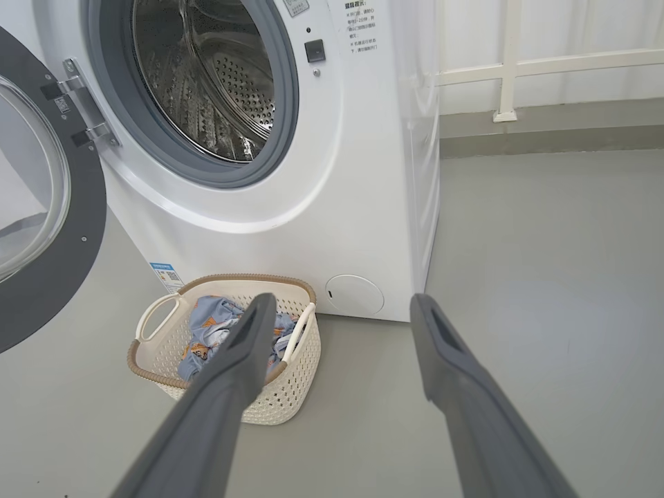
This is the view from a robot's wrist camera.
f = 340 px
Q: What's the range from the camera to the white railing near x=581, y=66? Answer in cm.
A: 95.7 cm
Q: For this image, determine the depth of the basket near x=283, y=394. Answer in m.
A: 0.465 m
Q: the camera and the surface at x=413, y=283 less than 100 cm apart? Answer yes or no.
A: yes
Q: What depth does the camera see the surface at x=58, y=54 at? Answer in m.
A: 0.492 m
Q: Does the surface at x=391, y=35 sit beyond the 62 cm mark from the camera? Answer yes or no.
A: no
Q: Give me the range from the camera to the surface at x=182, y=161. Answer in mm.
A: 574 mm
